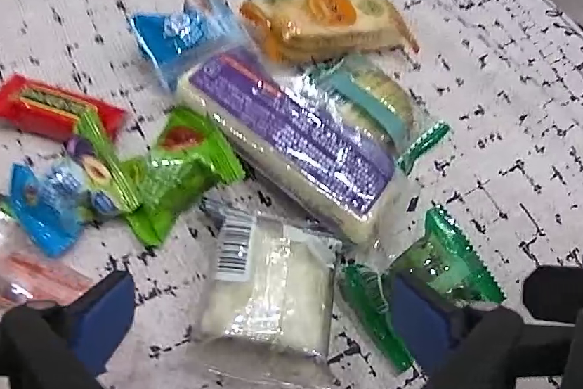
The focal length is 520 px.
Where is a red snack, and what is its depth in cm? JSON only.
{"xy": [41, 109], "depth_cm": 23.5}
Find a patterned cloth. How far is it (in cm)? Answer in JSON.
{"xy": [563, 153], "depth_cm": 30.0}
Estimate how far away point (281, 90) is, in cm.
24.6
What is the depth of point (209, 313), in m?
0.19
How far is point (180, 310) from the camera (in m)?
0.21
